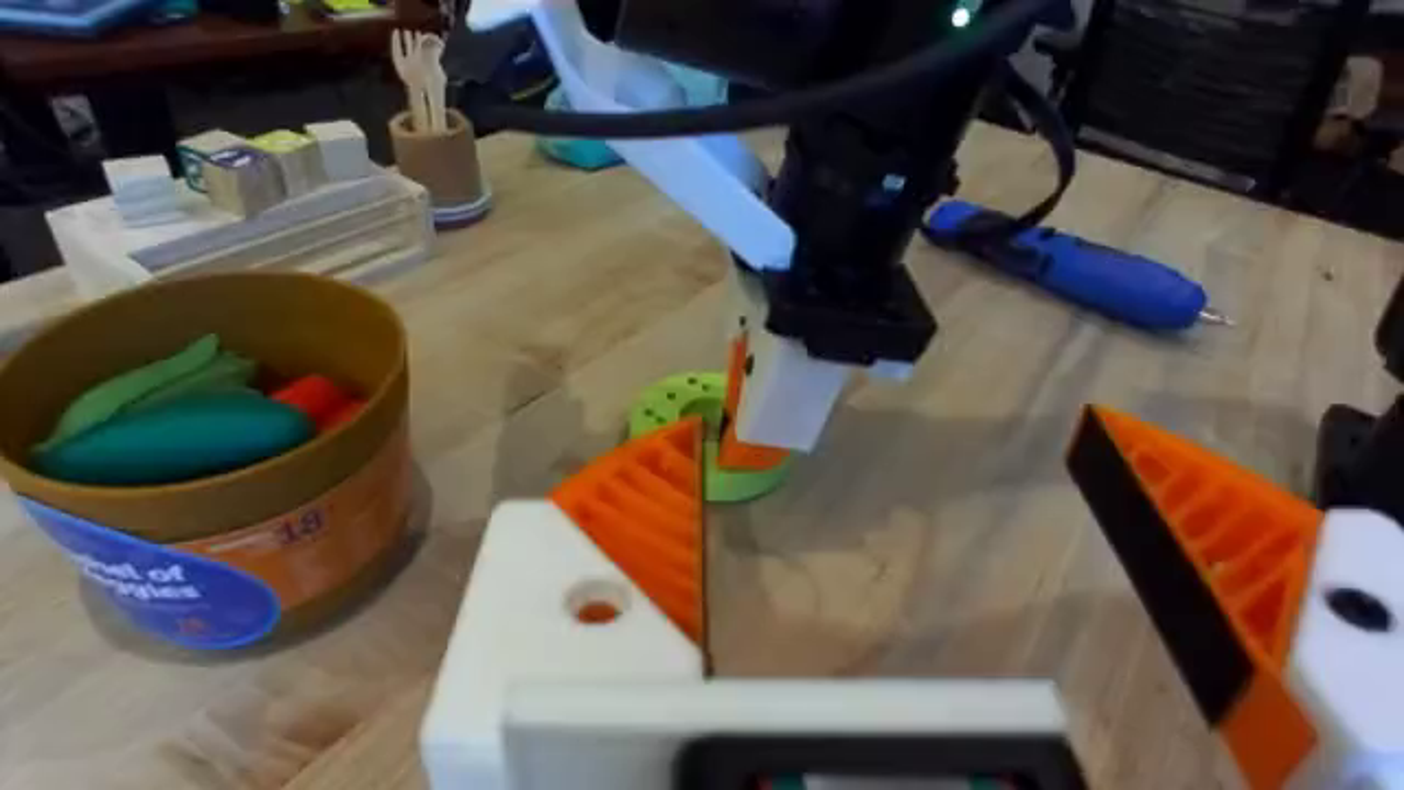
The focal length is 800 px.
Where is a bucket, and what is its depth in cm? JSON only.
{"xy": [231, 556], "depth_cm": 26.7}
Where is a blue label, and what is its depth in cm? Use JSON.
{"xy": [191, 600], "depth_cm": 27.6}
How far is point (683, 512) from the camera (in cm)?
18.3
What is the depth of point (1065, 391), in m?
0.51
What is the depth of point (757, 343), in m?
0.32
